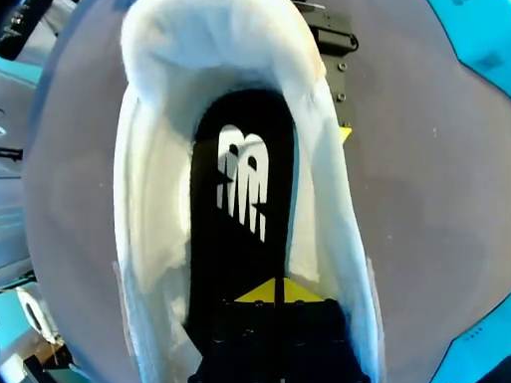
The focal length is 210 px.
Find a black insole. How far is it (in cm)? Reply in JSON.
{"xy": [242, 164], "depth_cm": 10.1}
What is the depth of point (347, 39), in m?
0.088
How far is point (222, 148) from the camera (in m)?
0.101
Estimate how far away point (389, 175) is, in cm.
15.6
